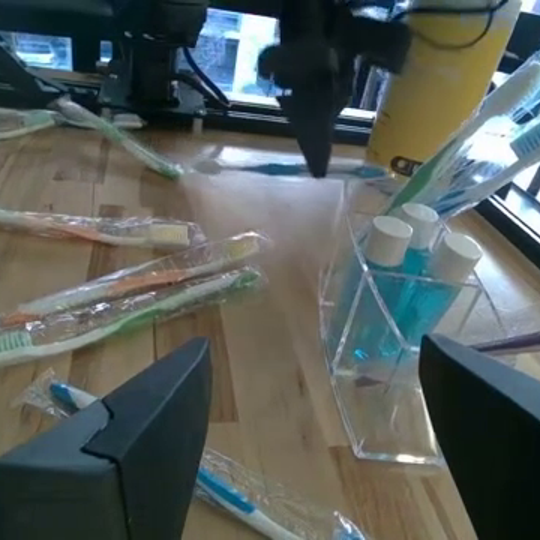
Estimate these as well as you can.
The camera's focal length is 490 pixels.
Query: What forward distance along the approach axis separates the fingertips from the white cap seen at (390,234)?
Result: Roughly 12.2 cm
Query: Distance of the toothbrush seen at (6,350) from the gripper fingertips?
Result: Roughly 20.8 cm
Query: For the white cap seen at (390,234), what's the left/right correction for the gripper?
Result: Right by 4.2 cm
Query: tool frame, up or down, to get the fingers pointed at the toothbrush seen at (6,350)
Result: Down
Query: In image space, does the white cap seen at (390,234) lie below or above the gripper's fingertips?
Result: Above
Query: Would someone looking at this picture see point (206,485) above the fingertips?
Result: No
